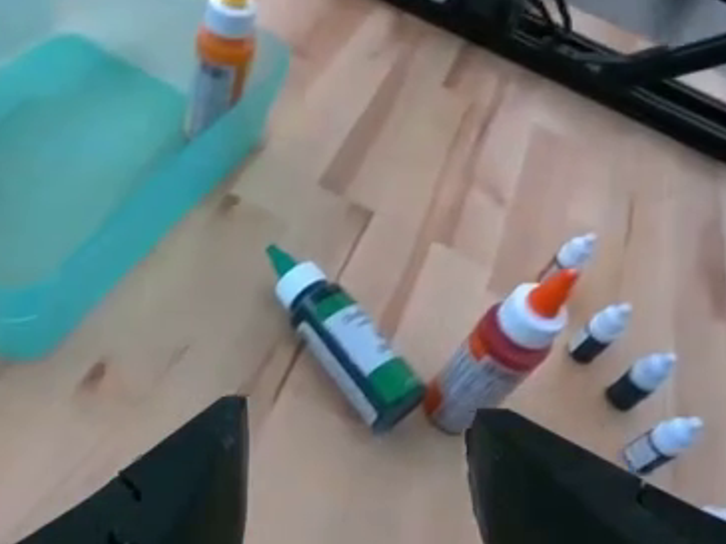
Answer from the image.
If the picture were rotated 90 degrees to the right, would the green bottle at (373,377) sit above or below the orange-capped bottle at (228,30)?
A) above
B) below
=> B) below
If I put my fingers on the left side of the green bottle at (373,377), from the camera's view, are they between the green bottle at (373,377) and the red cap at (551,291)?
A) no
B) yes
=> A) no
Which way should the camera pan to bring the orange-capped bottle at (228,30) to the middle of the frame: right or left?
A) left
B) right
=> A) left
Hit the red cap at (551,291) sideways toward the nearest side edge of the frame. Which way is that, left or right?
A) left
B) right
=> B) right
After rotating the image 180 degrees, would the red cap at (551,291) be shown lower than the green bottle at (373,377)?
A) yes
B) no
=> A) yes
